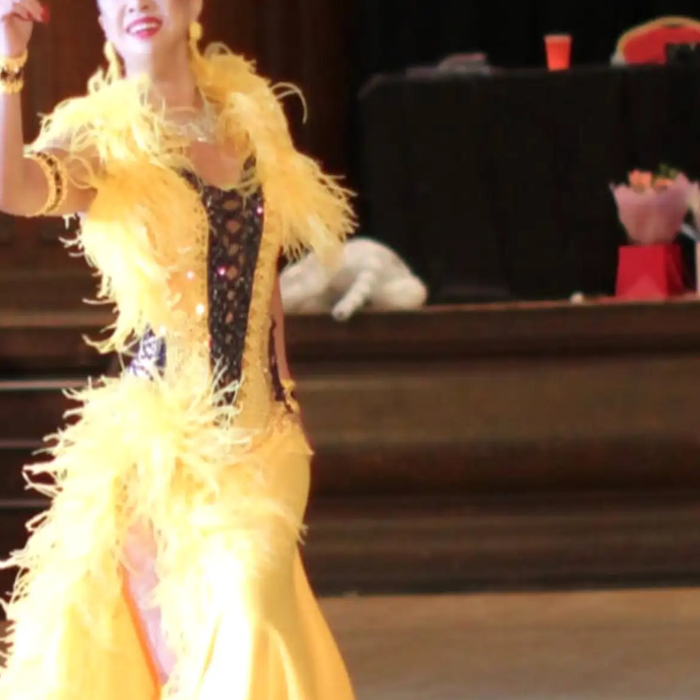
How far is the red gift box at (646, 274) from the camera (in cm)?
1781.2
